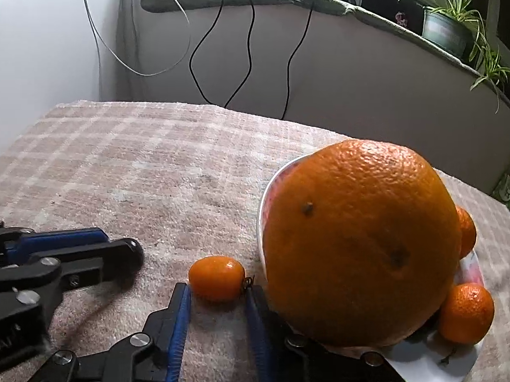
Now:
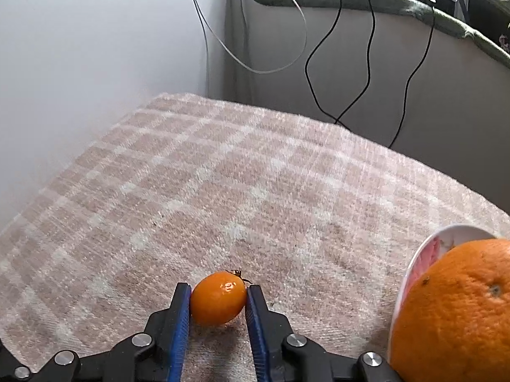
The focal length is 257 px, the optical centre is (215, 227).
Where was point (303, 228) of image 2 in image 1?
[177, 183]
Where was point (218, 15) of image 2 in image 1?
[111, 28]
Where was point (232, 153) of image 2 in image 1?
[116, 139]
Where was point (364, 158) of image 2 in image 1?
[235, 125]
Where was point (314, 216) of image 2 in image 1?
[187, 172]
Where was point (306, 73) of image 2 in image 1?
[191, 69]
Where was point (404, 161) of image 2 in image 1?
[278, 123]
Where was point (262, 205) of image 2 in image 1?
[141, 173]
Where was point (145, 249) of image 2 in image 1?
[47, 223]
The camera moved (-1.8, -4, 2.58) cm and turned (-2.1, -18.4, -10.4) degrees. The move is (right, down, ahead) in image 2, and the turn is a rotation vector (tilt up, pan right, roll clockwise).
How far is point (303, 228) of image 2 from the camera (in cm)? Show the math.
In image 1: (177, 183)
Lens distortion: small
Corrected for the turn = (177, 183) rotated by (2.1, 18.4, 10.4) degrees = (270, 174)
Parallax in y = 174 - 228 = -54 px
Pixels from centre = 174 - 227 = -53 px
Depth = (focal length * move down - pixels from centre * move ahead) / parallax = (257 * (-4) - (-53) * 2.58) / (-54) = (-1028 - (-136.74)) / (-54) = -891.26 / (-54) = 16.5 cm
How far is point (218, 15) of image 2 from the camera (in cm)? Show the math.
In image 1: (111, 28)
Lens distortion: too large to triangulate
Depth by eye ~ 37.1 cm
